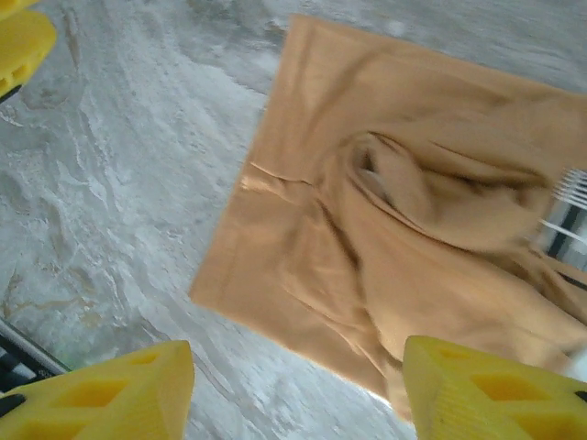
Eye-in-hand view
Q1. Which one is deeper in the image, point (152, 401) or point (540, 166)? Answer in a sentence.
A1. It would be point (540, 166).

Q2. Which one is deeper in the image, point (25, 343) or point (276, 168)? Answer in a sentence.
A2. It would be point (25, 343).

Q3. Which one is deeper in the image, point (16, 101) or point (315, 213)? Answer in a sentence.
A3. It would be point (16, 101).

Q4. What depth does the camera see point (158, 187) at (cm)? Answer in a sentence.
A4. It's about 28.3 cm away.

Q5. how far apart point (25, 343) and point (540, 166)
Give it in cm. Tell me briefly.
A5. Close to 42.3 cm.

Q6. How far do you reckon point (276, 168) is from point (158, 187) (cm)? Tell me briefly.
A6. 10.2 cm or so.

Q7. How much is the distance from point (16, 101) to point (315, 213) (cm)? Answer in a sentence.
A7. My estimate is 29.1 cm.

